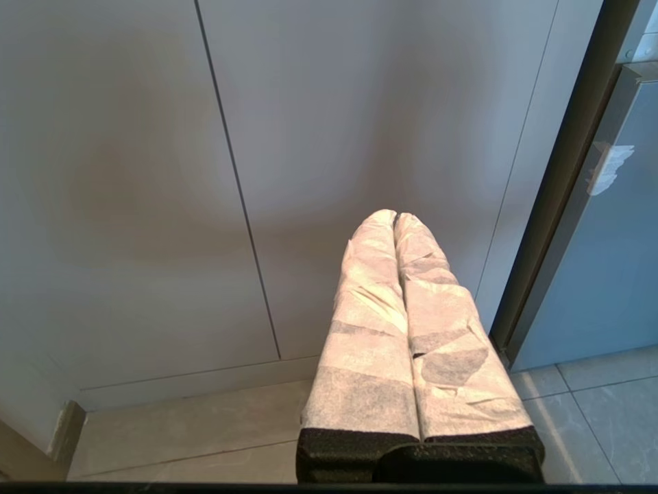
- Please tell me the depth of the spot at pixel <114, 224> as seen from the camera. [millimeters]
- 734 millimeters
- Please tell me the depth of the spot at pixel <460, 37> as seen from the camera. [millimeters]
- 599 millimeters
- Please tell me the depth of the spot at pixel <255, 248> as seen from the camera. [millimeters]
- 816 millimeters
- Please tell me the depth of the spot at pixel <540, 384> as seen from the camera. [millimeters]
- 1119 millimeters
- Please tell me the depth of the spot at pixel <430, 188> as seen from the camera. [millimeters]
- 776 millimeters
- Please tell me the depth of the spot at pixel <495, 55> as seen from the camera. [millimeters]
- 624 millimeters
